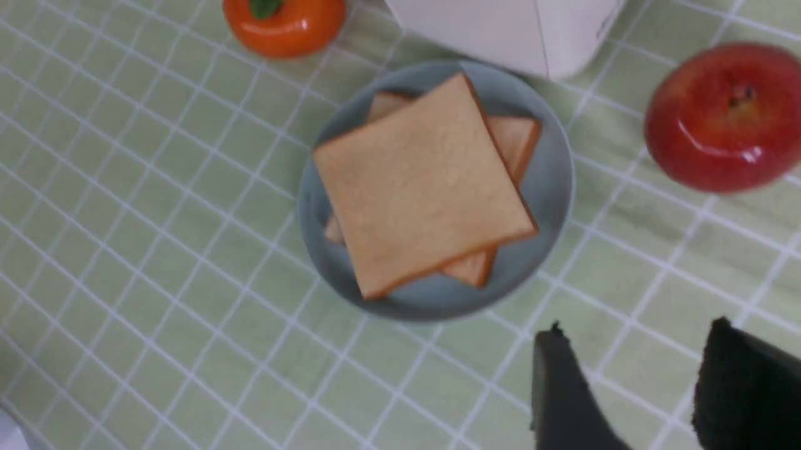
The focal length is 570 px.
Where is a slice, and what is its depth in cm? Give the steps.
Position in the image: (427, 202)
Edges: (338, 218), (498, 153)
Size in pixels = sqrt((498 - 338)^2 + (218 - 153)^2) = 173 px
Actual size ≈ 11.2 cm
Depth = focal length * actual size / size in pixels = 570 * 11.2 / 173 = 36.9 cm
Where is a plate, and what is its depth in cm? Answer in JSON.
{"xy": [435, 299], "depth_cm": 37.1}
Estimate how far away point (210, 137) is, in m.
0.471
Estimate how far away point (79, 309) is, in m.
0.486
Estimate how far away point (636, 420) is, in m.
0.325
